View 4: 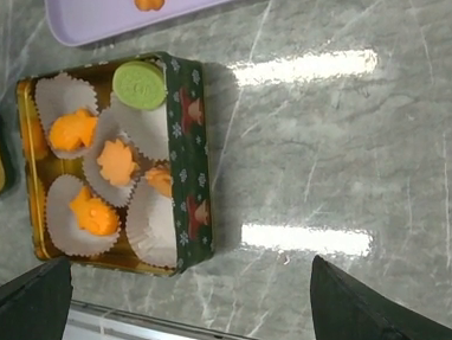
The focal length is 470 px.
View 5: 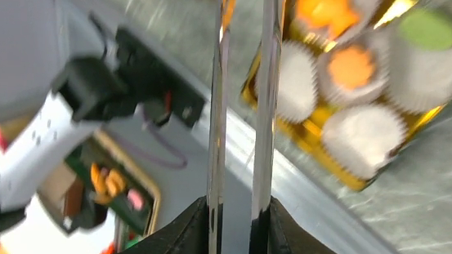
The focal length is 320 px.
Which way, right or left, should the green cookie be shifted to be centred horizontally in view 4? Right.
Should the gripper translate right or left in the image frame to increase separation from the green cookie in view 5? Left.
